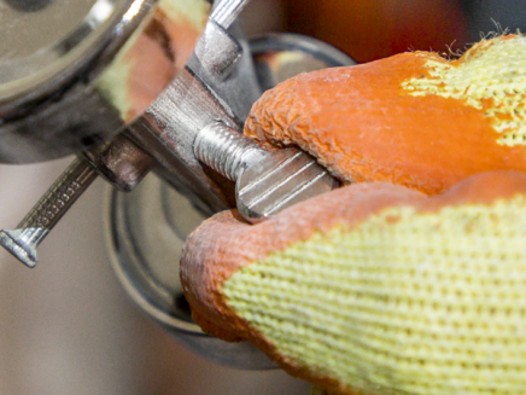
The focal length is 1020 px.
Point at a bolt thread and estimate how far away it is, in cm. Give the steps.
Position in the image: (226, 150)
Edges: (196, 140), (263, 157)
Size in the image = sqrt((263 - 196)^2 + (157 - 140)^2) = 69 px
Real size ≈ 1.2 cm
Distance = focal length * real size / size in the image = 1020 * 1.2 / 69 = 17.7 cm
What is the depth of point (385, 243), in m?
0.154
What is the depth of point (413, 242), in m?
0.152
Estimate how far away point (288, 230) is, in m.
0.163
